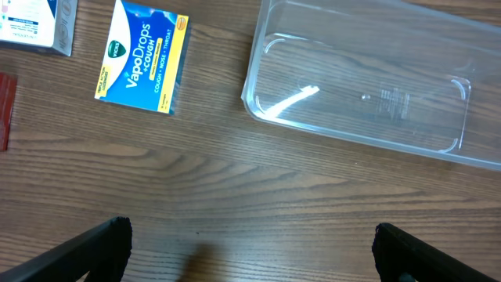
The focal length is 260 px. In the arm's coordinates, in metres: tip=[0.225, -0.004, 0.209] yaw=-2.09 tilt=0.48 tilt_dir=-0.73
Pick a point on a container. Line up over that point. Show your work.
Container: at (374, 74)
Where the gripper would land: (230, 170)
Gap right in the picture ≈ 0.188 m
Gap up in the picture ≈ 0.128 m
Picture right, in the arm's axes = (cos(yaw), sin(yaw)) = (cos(-2.09), sin(-2.09)) = (-0.496, -0.868)
Picture up, in the arm's axes = (-sin(yaw), cos(yaw)) = (0.868, -0.496)
Move = gap right × picture right + gap up × picture up = 0.188 × (-0.496, -0.868) + 0.128 × (0.868, -0.496) = (0.018, -0.227) m
Goal = tip + move = (0.225, -0.004) + (0.018, -0.227) = (0.243, -0.231) m
Distance to move = √(0.018² + (-0.227)²) = 0.228 m
Lined up to begin with (within 0.02 m)? 0.228 ≥ 0.02, so no
